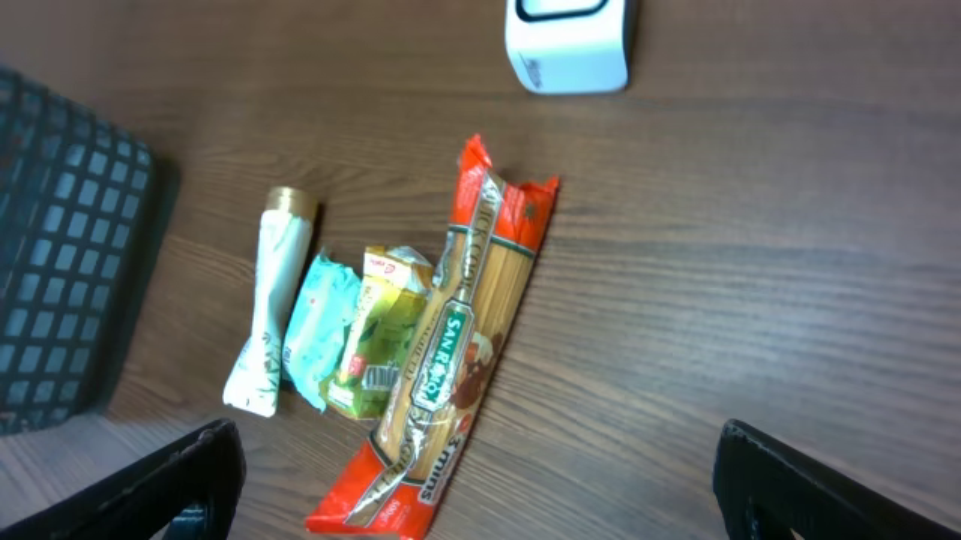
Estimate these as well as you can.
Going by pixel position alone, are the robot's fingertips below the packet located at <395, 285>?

Yes.

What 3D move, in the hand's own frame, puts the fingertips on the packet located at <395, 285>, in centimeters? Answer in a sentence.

Shift 6.3 cm to the left, 9.6 cm down and 26.2 cm forward.

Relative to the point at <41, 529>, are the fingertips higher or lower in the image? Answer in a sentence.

In the image, the fingertips appear higher than the point at <41, 529>.

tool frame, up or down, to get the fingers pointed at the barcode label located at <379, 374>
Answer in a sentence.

Move down.

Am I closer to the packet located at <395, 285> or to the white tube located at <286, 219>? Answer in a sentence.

The packet is the closer one.

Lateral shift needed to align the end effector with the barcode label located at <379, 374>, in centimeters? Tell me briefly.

7.8 cm to the left, approximately.

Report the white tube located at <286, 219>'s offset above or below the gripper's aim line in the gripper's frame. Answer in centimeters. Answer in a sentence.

It's 7.7 cm down in the gripper's frame.

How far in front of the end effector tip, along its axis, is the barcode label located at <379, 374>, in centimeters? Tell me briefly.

Roughly 24.2 cm ahead of the tips.

